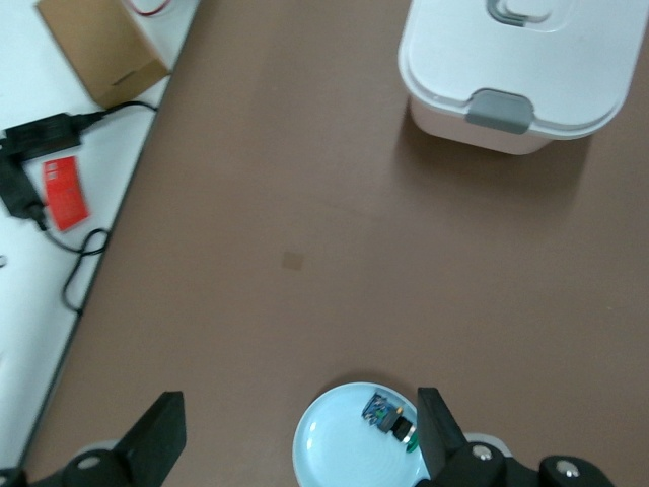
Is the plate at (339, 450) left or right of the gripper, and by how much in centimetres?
right 2.5 centimetres
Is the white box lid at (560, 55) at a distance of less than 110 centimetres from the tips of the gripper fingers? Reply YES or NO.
YES
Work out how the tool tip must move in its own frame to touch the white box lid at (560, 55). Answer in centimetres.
right 25.2 centimetres, up 24.1 centimetres, forward 26.5 centimetres
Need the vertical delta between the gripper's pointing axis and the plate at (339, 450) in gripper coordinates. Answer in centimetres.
down 24.5 centimetres
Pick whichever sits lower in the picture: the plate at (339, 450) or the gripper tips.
the plate at (339, 450)
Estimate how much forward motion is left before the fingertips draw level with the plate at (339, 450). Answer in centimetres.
34.7 centimetres
